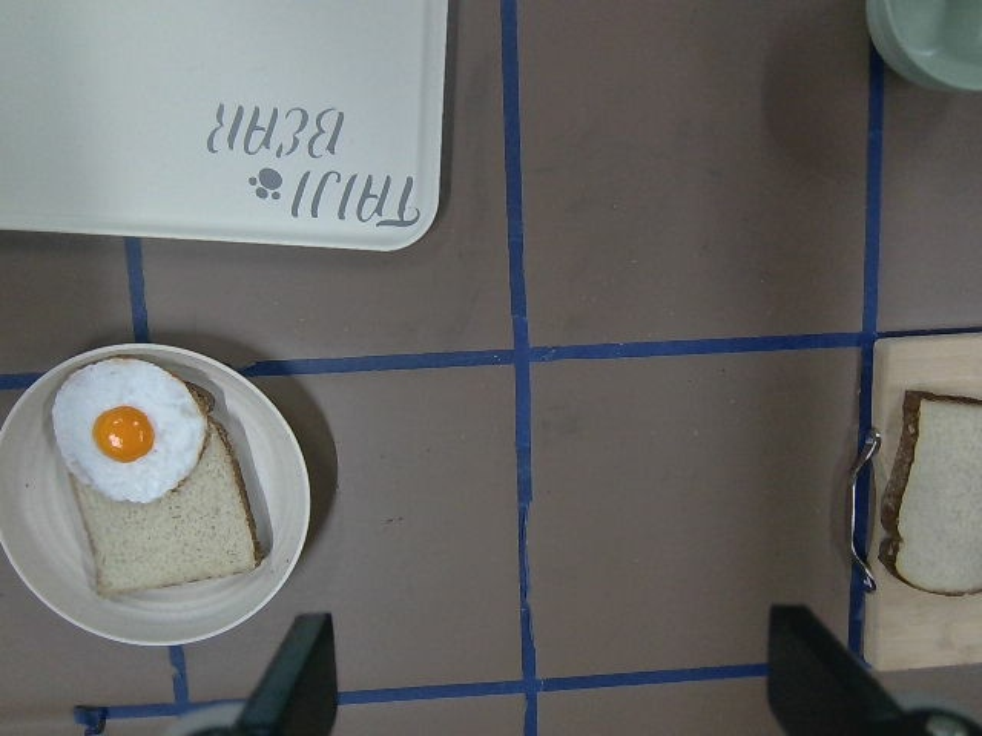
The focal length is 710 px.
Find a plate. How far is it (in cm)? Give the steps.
Location: (42, 532)
Edges: (154, 345), (154, 644)
Size in the image = 644 − 345 = 299 px
True size ≈ 19.7 cm
Distance from the camera = focal length × true size ÷ size in the image = 710 × 19.7 ÷ 299 = 46.8 cm
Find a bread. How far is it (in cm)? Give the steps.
Location: (932, 499)
Edges: (930, 394), (930, 591)
Size in the image = 591 − 394 = 197 px
True size ≈ 13.7 cm
Distance from the camera = focal length × true size ÷ size in the image = 710 × 13.7 ÷ 197 = 49.4 cm
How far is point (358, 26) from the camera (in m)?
0.44
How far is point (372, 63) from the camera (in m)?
0.44
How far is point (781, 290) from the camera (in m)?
0.48
